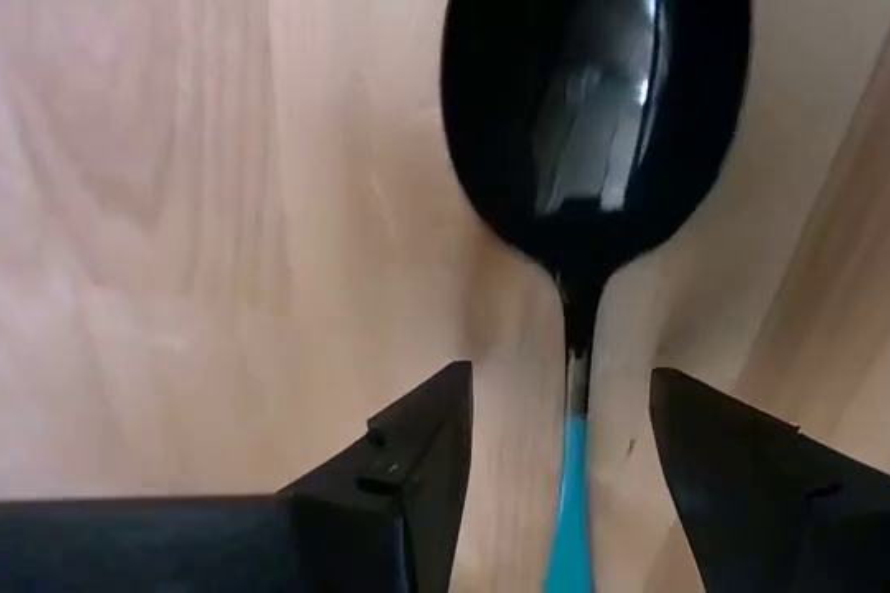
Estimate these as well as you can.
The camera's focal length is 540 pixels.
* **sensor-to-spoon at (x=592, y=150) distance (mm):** 92
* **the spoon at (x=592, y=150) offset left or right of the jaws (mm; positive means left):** -3
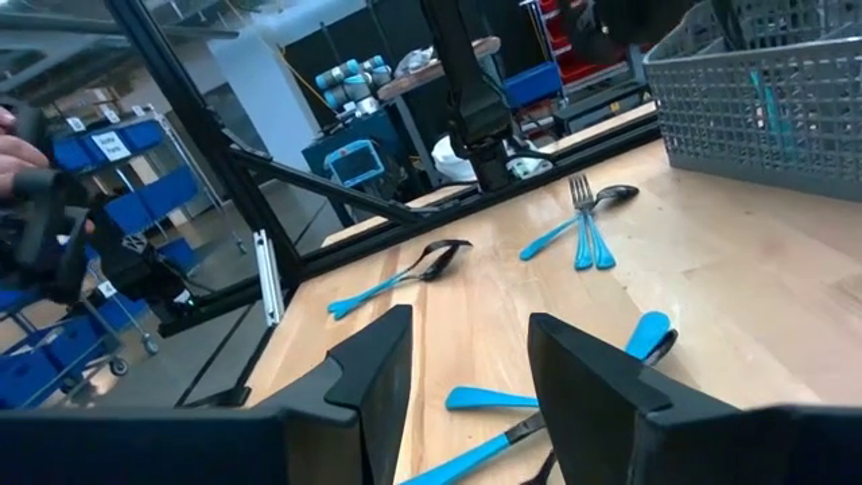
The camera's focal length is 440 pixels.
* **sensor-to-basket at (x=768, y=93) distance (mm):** 367
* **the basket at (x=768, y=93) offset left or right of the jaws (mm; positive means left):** -274
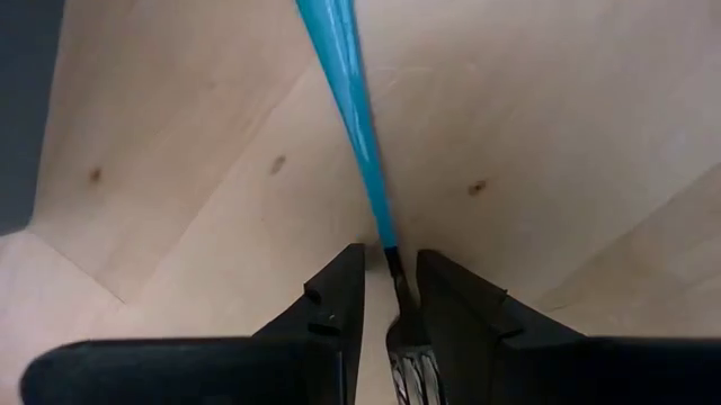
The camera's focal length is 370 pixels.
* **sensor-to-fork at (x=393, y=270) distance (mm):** 101
